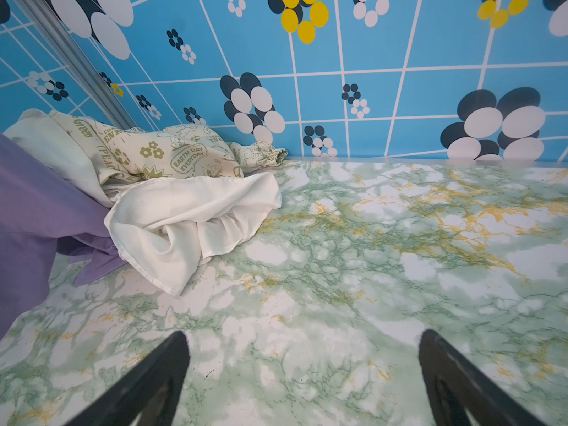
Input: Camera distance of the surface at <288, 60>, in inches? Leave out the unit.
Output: 18.3
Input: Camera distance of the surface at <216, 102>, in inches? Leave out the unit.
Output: 24.0
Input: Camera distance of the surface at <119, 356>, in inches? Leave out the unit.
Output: 14.9
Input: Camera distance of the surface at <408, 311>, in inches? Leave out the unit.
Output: 11.7
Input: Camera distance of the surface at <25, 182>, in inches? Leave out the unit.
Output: 12.4
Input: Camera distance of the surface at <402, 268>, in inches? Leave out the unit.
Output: 13.0
